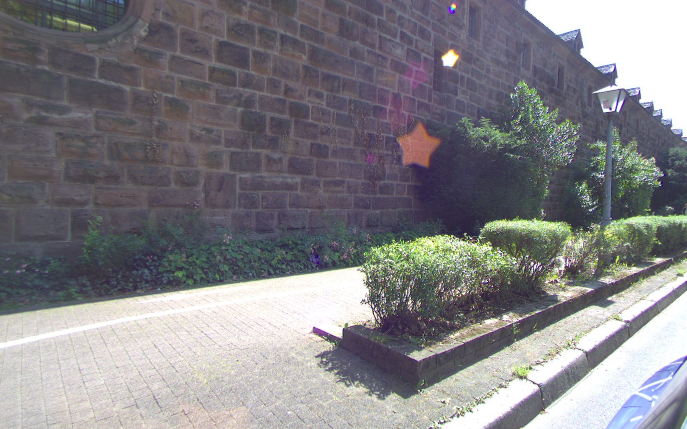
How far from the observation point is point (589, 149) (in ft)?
66.8

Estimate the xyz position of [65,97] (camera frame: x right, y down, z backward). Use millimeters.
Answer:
(-4178, -1697, -5648)

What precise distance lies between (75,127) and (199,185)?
206 centimetres

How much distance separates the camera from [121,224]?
620 cm

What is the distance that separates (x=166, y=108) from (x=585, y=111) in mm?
21869

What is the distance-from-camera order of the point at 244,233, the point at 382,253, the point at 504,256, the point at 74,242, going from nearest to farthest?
the point at 504,256, the point at 74,242, the point at 244,233, the point at 382,253

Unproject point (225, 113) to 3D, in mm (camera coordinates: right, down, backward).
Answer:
(-2283, -1885, -7284)

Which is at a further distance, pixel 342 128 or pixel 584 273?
pixel 342 128

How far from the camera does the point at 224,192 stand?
24.1 ft

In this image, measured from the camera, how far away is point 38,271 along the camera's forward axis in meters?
5.47

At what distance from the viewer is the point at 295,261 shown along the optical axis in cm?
685

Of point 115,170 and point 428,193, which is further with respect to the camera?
point 428,193

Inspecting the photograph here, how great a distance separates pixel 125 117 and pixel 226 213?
2.35 meters

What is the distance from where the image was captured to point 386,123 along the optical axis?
10313 millimetres

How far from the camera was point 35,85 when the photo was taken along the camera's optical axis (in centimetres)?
539

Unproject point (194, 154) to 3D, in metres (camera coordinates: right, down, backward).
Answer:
(-2.74, -1.07, -6.96)

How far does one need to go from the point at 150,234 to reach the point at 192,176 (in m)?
1.40

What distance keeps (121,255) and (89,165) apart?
153 cm

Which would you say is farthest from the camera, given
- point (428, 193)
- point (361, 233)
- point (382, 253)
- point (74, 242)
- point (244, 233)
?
point (428, 193)

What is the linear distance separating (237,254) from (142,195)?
1949mm

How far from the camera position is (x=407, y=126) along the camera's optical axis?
35.9ft

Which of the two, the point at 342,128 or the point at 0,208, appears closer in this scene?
the point at 0,208

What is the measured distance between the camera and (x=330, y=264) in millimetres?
7227
